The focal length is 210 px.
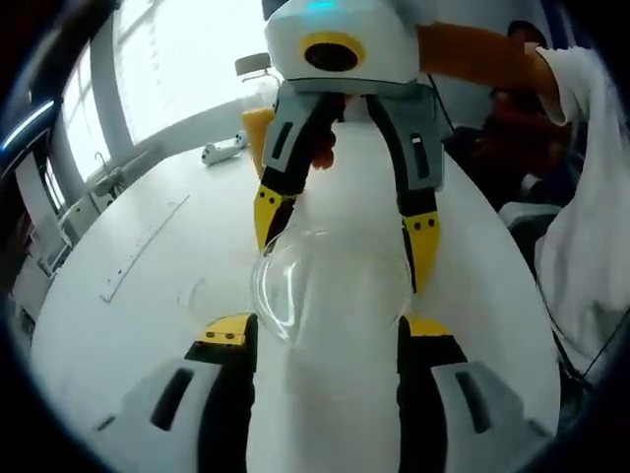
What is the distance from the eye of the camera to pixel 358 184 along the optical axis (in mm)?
325

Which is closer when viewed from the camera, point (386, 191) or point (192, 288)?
point (192, 288)

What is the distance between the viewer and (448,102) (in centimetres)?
87.8

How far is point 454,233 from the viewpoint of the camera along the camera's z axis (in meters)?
0.213

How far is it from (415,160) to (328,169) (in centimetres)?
28.2

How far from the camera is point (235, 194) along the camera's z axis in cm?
35.7

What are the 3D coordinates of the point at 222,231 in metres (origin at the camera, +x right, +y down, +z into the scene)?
(-0.144, 0.006, 0.279)

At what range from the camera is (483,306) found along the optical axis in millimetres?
138

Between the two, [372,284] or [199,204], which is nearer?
[372,284]

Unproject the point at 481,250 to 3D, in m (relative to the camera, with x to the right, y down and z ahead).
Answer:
(0.181, 0.027, 0.184)

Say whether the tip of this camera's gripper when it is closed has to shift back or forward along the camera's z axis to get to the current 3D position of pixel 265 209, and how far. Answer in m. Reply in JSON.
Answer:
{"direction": "forward", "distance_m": 0.027}

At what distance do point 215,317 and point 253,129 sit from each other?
233mm

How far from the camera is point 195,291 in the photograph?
0.203 m

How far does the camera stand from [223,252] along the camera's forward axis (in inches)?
9.61

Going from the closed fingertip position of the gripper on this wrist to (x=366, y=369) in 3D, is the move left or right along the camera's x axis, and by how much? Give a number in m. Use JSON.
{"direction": "right", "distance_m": 0.036}

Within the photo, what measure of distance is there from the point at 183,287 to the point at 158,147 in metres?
1.797

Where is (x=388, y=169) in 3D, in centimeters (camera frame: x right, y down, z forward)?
(12.0, -10.3, 35.5)

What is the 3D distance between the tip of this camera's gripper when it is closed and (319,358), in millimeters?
53

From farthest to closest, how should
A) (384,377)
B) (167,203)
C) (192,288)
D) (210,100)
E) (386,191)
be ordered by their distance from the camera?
1. (210,100)
2. (167,203)
3. (386,191)
4. (192,288)
5. (384,377)

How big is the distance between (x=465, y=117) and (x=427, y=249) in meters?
1.301

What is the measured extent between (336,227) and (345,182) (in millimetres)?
114

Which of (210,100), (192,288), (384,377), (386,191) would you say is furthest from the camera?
(210,100)

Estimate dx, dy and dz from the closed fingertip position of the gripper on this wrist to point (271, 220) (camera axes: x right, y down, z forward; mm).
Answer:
(-36, -56, 29)

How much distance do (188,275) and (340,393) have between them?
21.9 cm

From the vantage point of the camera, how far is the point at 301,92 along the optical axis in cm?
11.4

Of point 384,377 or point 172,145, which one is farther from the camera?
point 172,145

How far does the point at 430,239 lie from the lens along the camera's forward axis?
0.120 meters
